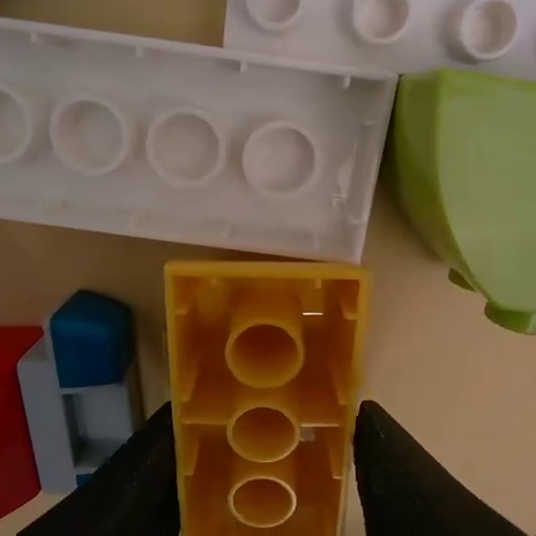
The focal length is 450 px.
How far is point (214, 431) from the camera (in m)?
0.090
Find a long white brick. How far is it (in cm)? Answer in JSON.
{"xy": [131, 202], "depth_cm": 8.1}
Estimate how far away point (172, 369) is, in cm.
7.8
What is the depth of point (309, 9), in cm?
7.1
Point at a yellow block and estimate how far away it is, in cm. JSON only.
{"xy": [265, 410], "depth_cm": 8.7}
